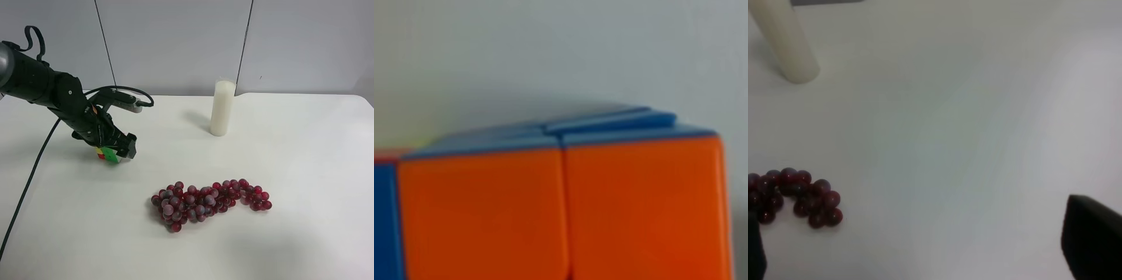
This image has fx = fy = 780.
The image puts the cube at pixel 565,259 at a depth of 89 mm.
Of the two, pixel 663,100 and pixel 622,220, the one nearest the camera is pixel 622,220.
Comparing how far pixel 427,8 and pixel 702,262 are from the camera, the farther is pixel 427,8.
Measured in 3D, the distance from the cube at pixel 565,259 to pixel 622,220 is 8 mm.
